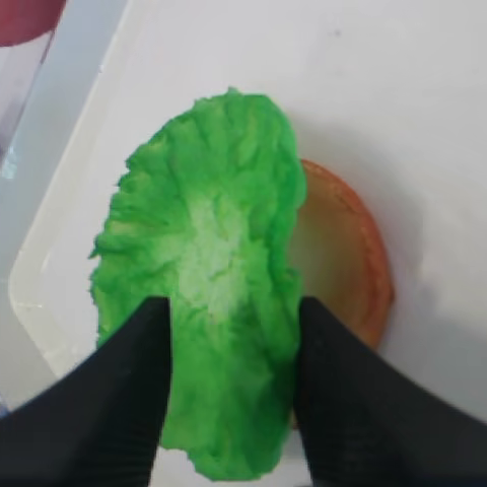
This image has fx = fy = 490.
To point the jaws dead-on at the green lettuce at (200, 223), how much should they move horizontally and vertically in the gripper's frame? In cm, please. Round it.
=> left: 1 cm, then up: 3 cm
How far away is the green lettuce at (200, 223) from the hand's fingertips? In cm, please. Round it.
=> 4 cm
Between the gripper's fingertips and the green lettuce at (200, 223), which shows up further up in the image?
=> the green lettuce at (200, 223)
